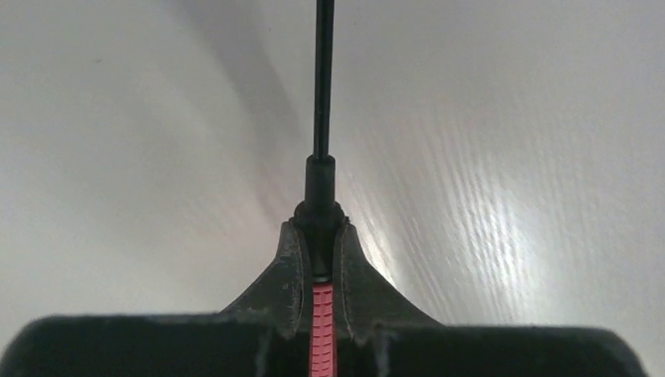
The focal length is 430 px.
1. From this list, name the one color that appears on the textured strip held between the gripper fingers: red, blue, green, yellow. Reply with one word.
Red
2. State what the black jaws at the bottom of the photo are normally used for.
Gripping and holding objects
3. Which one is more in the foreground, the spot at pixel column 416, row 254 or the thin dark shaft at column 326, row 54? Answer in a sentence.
Depth-wise, of the spot at pixel column 416, row 254 and the thin dark shaft at column 326, row 54, the nearer is the thin dark shaft at column 326, row 54.
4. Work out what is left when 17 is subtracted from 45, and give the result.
It is 28
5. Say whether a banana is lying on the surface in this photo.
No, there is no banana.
